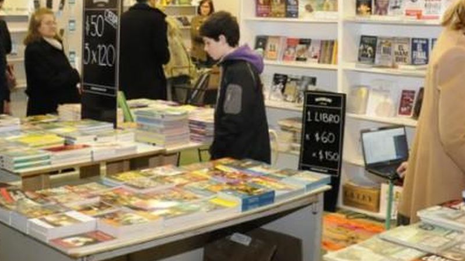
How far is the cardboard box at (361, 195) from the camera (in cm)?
541.8
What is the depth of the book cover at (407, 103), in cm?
535.9
